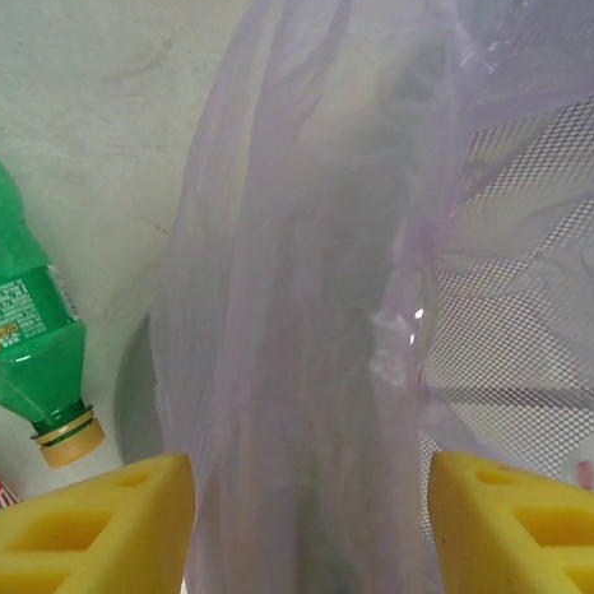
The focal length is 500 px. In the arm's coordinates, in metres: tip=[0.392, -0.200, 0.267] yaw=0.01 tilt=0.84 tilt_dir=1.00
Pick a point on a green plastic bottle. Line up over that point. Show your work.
Green plastic bottle: at (5, 323)
Where the gripper would land: (104, 429)
Gap right in the picture ~ -0.051 m
Gap up in the picture ~ 0.050 m
Picture right, in the arm's axes = (cos(yaw), sin(yaw)) = (cos(0.01), sin(0.01)) = (1.000, 0.010)
Picture up, in the arm's axes = (-sin(yaw), cos(yaw)) = (-0.010, 1.000)
Move = gap right * picture right + gap up * picture up = -0.051 * (1.000, 0.010) + 0.050 * (-0.010, 1.000) = (-0.051, 0.049) m
Target = tip + move = (0.392, -0.200) + (-0.051, 0.049) = (0.341, -0.151) m
Distance to move = sqrt((-0.051)**2 + 0.049**2) = 0.071 m
Lined up before moving (within 0.02 m)? 0.071 >= 0.02, so no
